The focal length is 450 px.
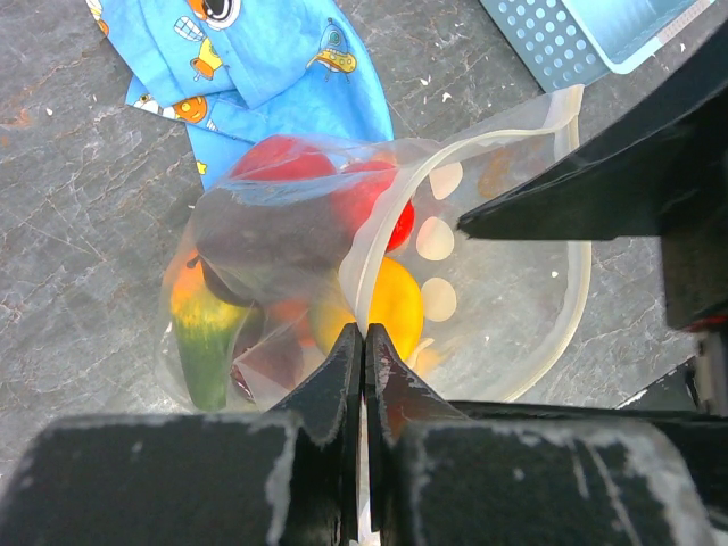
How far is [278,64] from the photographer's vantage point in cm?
34.7

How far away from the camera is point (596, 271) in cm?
45.3

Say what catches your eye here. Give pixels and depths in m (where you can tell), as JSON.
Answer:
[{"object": "bag", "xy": [501, 307]}, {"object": "zipper", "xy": [585, 284]}, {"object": "yellow fruit", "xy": [398, 302], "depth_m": 0.270}]

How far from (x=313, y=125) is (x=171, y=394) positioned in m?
0.247

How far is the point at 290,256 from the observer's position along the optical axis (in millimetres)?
189

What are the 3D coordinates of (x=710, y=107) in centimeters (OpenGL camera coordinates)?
(8.7, 4.2, -11.3)

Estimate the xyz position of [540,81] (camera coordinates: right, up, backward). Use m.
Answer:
(0.171, 0.193, -0.445)

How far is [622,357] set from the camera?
45.3cm

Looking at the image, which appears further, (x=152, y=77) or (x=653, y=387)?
(x=653, y=387)

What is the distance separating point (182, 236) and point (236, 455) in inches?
13.78

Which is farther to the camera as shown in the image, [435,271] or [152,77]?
[152,77]

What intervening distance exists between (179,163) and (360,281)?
0.935 feet

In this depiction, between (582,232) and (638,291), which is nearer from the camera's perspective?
(582,232)

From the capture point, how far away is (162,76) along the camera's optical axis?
13.28 inches

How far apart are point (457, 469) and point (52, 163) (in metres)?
0.400

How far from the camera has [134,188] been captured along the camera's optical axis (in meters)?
0.345

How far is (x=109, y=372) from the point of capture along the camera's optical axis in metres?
0.331

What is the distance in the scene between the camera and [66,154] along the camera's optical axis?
0.334 m
